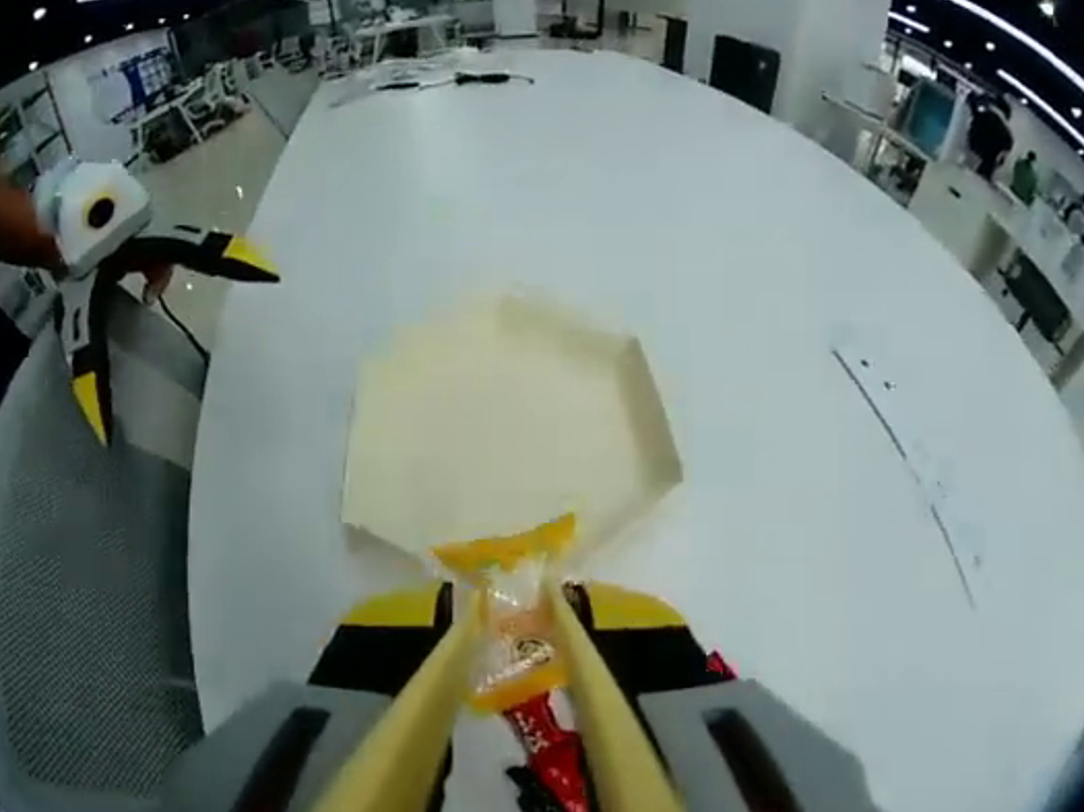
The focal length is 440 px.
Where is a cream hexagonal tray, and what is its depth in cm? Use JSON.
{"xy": [492, 436], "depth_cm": 29.1}
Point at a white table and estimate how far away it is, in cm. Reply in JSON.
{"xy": [731, 329], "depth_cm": 35.3}
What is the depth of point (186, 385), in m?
0.333
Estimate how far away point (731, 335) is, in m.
0.349
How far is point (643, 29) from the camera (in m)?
3.839
